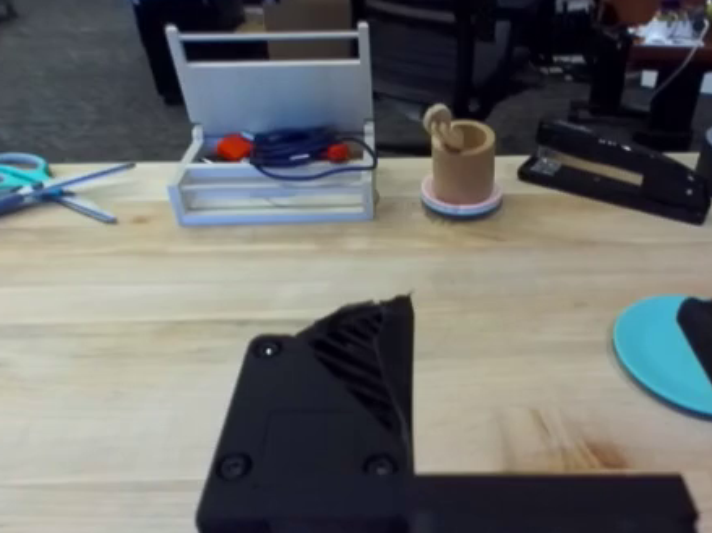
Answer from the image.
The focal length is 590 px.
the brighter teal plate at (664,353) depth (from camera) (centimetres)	39
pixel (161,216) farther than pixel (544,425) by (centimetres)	24
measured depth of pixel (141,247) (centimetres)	55
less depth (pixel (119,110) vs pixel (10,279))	pixel (10,279)
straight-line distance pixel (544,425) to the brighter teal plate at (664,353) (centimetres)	11
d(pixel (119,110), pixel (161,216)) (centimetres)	299
